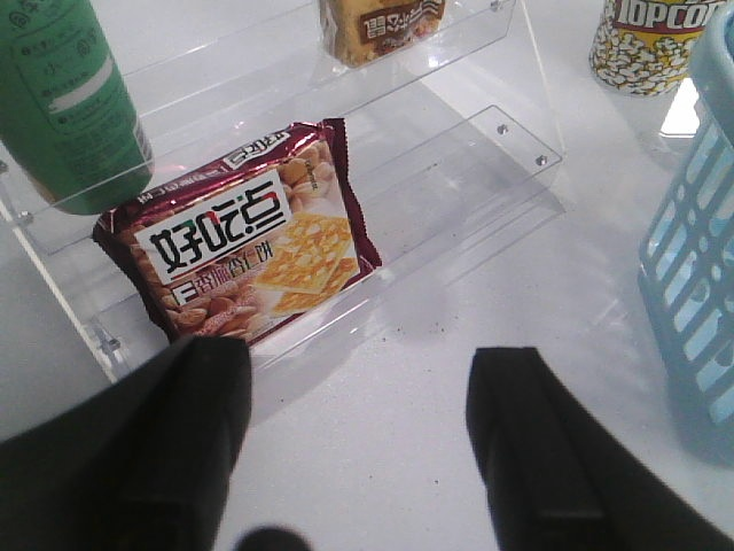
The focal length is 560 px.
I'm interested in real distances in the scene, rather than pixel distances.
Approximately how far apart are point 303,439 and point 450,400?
95mm

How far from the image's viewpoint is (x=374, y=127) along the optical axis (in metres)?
0.508

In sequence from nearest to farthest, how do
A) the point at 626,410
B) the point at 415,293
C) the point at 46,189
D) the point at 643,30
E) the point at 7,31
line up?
the point at 7,31, the point at 46,189, the point at 626,410, the point at 415,293, the point at 643,30

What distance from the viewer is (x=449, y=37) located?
392 millimetres

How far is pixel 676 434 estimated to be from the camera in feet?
1.144

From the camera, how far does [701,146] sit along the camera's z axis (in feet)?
1.035

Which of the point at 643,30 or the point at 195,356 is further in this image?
the point at 643,30

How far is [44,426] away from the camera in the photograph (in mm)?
79

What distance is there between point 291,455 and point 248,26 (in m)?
0.447

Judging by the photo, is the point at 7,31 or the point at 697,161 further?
the point at 697,161

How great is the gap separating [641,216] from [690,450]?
7.19 inches

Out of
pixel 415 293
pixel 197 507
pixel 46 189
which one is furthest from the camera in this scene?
pixel 415 293

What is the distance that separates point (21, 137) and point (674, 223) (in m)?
0.366

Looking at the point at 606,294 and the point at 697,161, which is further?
the point at 606,294

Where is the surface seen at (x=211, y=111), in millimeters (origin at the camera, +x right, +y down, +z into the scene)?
(-143, -126, 516)

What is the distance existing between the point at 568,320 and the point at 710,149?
0.143 m

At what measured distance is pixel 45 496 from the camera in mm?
65

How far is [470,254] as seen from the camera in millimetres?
427

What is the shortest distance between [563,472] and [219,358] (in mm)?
63

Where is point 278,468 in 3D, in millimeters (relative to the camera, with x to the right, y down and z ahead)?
(-53, 129, 335)

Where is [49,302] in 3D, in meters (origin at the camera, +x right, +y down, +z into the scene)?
(-0.225, 0.037, 0.401)

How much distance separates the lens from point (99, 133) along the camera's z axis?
281mm

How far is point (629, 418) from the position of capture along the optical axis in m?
0.354
